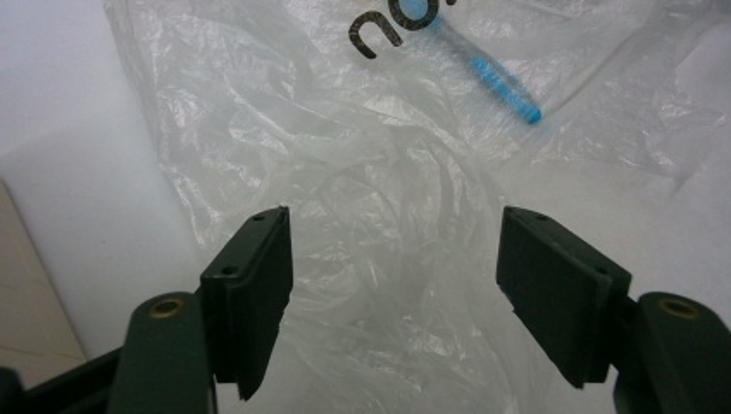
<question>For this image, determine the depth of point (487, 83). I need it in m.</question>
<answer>0.204</answer>
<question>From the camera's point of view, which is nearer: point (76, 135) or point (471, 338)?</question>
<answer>point (471, 338)</answer>
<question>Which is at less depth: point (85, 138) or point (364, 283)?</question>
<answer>point (364, 283)</answer>
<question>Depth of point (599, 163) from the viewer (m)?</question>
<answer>0.178</answer>
